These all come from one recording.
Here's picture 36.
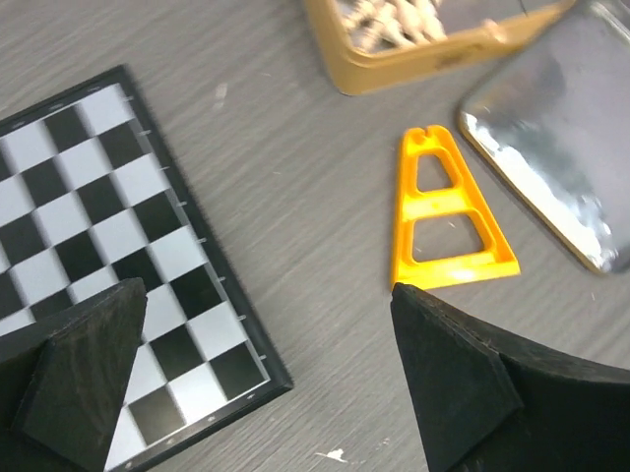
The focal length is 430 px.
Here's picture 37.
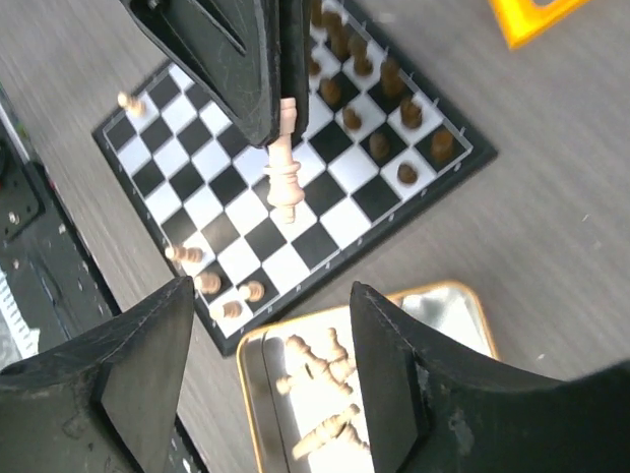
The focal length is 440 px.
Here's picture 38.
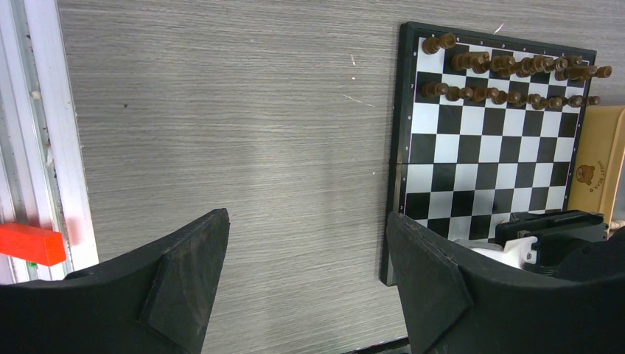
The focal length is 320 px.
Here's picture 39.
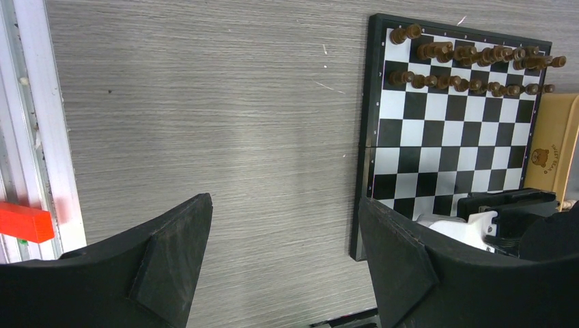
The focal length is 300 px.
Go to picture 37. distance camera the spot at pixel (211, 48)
The camera is 0.177 m from the spot at pixel (211, 48).

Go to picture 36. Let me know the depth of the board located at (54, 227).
0.295 m or so.

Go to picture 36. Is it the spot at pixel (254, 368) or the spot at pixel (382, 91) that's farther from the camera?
The more distant is the spot at pixel (382, 91).

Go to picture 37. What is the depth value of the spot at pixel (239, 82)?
It's about 0.176 m away.

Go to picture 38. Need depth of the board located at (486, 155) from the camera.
Around 0.374 m.

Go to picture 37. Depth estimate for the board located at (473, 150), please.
Around 0.352 m.

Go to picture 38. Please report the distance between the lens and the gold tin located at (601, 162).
Estimated at 0.410 m.

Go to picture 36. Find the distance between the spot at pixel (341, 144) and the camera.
It's 0.351 m away.

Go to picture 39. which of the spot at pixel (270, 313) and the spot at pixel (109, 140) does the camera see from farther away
That's the spot at pixel (270, 313).

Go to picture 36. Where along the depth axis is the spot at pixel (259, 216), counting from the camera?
Around 0.333 m.

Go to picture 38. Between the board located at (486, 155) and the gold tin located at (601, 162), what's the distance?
My estimate is 0.173 m.

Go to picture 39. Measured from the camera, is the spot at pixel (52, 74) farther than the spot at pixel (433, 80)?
No

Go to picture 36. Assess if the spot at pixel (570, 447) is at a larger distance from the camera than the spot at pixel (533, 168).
No

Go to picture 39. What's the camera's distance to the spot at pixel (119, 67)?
0.258 m or so.

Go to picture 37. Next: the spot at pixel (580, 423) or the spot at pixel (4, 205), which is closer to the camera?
The spot at pixel (580, 423).

